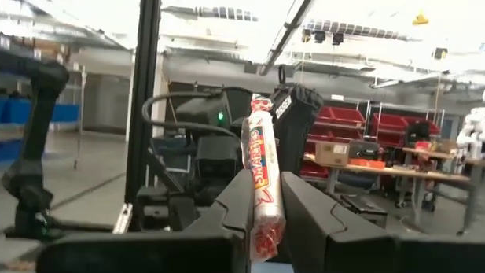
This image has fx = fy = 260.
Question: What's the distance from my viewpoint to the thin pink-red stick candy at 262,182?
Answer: Close to 3.8 inches.

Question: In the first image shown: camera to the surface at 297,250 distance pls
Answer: About 3.1 inches from the camera.

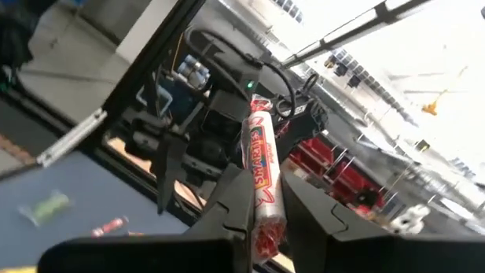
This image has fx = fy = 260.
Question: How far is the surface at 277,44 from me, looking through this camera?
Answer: About 180.8 inches.

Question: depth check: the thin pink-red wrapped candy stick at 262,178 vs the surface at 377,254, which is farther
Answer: Farther: the thin pink-red wrapped candy stick at 262,178

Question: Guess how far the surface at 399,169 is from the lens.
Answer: About 175.5 inches from the camera.

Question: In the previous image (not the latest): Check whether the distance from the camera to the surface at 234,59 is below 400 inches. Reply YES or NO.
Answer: YES

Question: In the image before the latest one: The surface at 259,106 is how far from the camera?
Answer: The surface at 259,106 sits about 5.4 inches away.

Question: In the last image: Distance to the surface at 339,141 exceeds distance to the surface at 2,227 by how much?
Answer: It's 169.7 inches farther away.

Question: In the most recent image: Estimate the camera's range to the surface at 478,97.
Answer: Its depth is about 106.7 inches.

